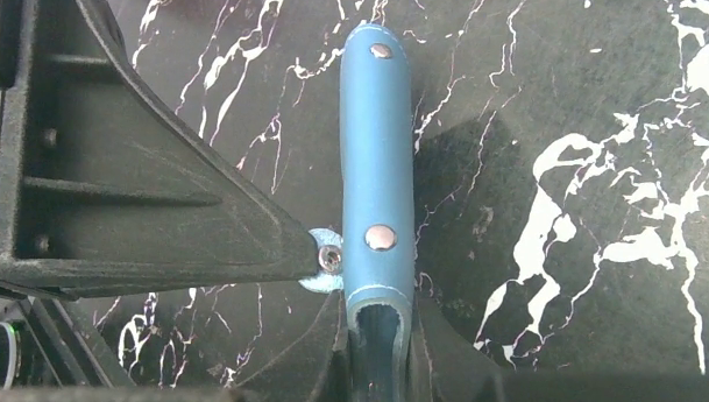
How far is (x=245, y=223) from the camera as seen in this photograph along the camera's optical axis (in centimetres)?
15.4

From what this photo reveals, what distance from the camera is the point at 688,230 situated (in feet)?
0.442

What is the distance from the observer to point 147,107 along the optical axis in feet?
0.502

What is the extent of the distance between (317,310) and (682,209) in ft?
0.471

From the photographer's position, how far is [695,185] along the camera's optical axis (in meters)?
0.136

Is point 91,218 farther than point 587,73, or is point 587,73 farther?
point 587,73

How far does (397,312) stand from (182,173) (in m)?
0.077

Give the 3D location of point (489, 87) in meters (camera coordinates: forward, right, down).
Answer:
(0.186, 0.050, -0.041)

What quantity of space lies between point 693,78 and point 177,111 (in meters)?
0.277

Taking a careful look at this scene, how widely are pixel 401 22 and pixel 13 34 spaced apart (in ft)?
0.457

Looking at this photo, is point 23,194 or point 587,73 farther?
point 587,73

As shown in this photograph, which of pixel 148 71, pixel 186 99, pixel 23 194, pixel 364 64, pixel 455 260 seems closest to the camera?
pixel 23 194

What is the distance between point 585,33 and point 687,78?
3.7 centimetres

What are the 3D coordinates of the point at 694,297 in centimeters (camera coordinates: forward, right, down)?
(13.0, 9.4, 2.6)

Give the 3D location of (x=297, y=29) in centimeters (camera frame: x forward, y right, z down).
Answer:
(26.4, -2.8, -8.6)

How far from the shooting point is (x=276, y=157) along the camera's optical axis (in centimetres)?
25.6

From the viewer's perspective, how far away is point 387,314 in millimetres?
124

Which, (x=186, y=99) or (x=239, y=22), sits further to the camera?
(x=186, y=99)

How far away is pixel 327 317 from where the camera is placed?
0.118 m

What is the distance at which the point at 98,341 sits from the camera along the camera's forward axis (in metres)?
0.336

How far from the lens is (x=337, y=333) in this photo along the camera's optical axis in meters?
0.104

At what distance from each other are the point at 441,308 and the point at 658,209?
7.8 centimetres

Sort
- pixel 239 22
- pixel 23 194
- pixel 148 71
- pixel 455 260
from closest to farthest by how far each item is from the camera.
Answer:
pixel 23 194, pixel 455 260, pixel 239 22, pixel 148 71
